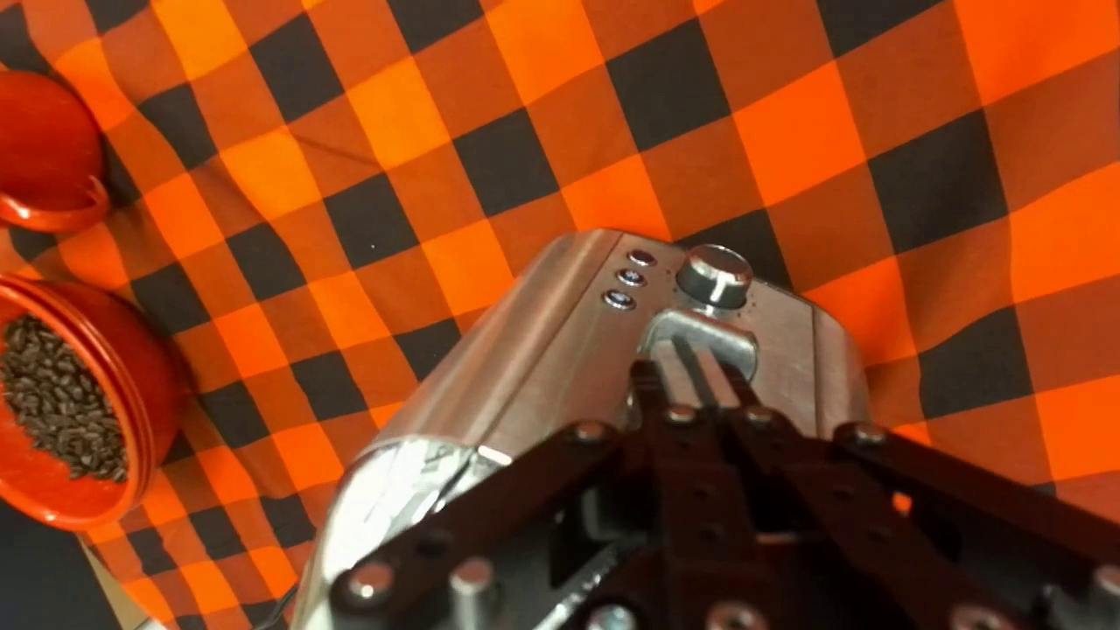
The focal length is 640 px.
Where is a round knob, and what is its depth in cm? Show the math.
Location: (713, 276)
Edges: (686, 260), (746, 291)
Span in pixels = sqrt((746 - 686)^2 + (291 - 260)^2) = 68 px
Physical span ≈ 2.3 cm
Distance = focal length * physical span / span in pixels = 640 * 2.3 / 68 = 21.6 cm
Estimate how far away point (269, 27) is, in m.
0.320
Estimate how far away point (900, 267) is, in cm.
27.1
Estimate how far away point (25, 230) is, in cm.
42.0
